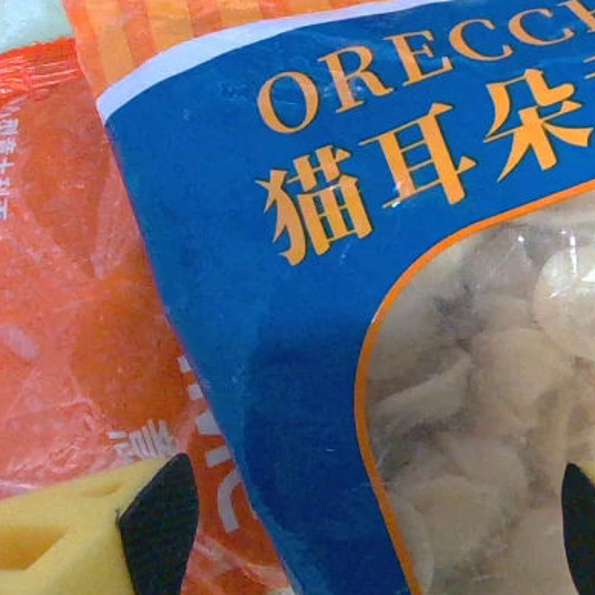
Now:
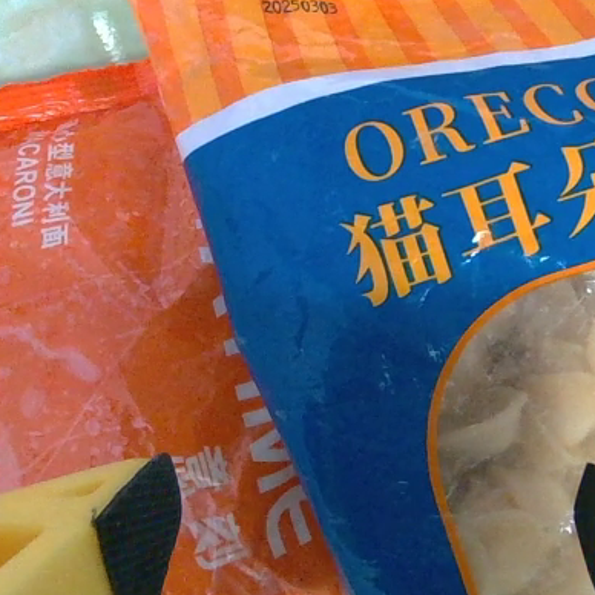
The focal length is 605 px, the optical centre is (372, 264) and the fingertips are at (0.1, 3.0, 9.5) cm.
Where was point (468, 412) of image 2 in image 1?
[399, 374]
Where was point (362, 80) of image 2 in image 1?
[277, 28]
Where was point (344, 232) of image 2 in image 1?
[260, 189]
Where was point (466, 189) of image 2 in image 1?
[385, 135]
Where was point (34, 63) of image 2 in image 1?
out of view
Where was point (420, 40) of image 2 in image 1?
out of view
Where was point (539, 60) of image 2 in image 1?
out of view
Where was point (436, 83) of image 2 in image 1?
[356, 26]
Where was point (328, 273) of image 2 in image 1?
[245, 233]
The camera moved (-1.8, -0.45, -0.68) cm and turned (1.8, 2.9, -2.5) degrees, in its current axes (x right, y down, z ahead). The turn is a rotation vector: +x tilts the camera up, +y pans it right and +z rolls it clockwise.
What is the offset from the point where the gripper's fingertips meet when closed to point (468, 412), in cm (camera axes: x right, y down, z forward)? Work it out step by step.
In image 1: (399, 374)
Lens distortion: small
With the camera's turn undone = (399, 374) rotated by (-1.8, -2.9, 2.5) degrees = (363, 394)
Disparity in x = 363 - 468 = -105 px
Pixels from centre = 363 - 372 = -9 px
Depth = (focal length · move right - pixels from centre · move ahead) / disparity = (605 · (-1.8) - (-9) · (-0.68)) / (-105) = (-1089 - 6.12) / (-105) = -1095.12 / (-105) = 10.4 cm
Right of the camera = (x - centre x) · depth / focal length = (468 - 372) · 10.4 / 605 = 1.7 cm
Down from the camera = (y - centre y) · depth / focal length = (412 - 264) · 10.4 / 605 = 2.5 cm
From the fingertips = (right, down, depth) - fingertips = (1.7, 2.5, 10.4) - (0.1, 3.0, 9.5) = (1.6, -0.5, 0.9) cm
Between the fingers? maybe
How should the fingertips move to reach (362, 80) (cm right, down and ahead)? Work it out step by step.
In image 1: (277, 28)
Lens distortion: small
With the camera's turn undone = (277, 28) rotated by (-1.8, -2.9, 2.5) degrees = (257, 43)
Disparity in x = 257 - 362 = -105 px
Pixels from centre = 257 - 372 = -115 px
Depth = (focal length · move right - pixels from centre · move ahead) / disparity = (605 · (-1.8) - (-115) · (-0.68)) / (-105) = (-1089 - 78.2) / (-105) = -1167.2 / (-105) = 11.1 cm
Right of the camera = (x - centre x) · depth / focal length = (362 - 372) · 11.1 / 605 = -0.2 cm
Down from the camera = (y - centre y) · depth / focal length = (80 - 264) · 11.1 / 605 = -3.4 cm
From the fingertips = (right, down, depth) - fingertips = (-0.2, -3.4, 11.1) - (0.1, 3.0, 9.5) = (-0.3, -6.4, 1.6) cm
Between the fingers? no
